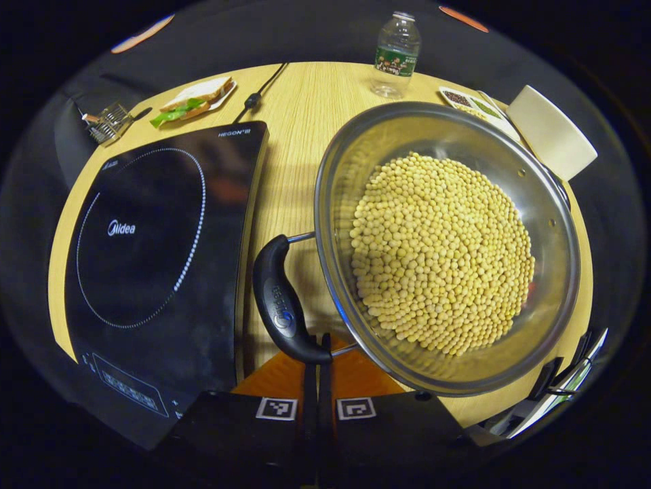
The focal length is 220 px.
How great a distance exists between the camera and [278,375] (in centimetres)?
8.7

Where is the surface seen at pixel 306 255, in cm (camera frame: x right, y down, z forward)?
(-1.5, 1.0, 17.2)

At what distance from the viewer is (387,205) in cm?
17.3

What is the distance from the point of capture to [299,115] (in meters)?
0.238

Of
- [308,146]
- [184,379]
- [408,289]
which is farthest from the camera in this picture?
[308,146]

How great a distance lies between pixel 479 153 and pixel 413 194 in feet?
0.411

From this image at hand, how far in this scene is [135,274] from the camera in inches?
4.55

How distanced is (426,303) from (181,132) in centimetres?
39.3

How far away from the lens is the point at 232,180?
14.5 centimetres

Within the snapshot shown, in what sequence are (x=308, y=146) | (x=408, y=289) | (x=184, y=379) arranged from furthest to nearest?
(x=308, y=146), (x=408, y=289), (x=184, y=379)

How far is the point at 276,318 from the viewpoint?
0.329 ft

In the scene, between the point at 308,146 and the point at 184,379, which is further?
the point at 308,146

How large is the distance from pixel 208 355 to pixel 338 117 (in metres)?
0.317

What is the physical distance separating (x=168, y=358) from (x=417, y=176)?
26.9cm

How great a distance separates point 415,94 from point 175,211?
0.425 m

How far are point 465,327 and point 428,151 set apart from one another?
0.659 ft

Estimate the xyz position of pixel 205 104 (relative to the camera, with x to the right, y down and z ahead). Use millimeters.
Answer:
(-178, -244, 220)

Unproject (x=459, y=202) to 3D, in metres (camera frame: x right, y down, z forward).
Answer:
(0.132, -0.047, 0.177)

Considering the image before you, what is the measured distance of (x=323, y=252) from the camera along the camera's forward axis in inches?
3.97

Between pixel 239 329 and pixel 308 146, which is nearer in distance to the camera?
pixel 239 329

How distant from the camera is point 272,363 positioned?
3.98 inches

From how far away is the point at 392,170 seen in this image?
18.7 cm
